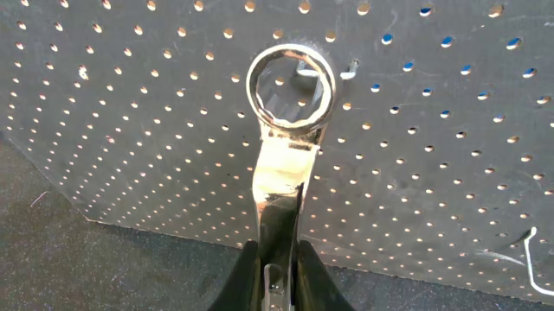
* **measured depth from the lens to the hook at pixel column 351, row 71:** 14.4 cm
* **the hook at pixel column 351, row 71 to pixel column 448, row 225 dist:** 15.4 cm
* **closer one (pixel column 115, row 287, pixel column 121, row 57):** Pixel column 121, row 57
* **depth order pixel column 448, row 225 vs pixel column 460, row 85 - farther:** Pixel column 448, row 225
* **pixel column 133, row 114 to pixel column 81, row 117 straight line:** 4.9 cm
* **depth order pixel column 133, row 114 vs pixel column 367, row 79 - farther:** Pixel column 133, row 114
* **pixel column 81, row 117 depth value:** 21.5 cm
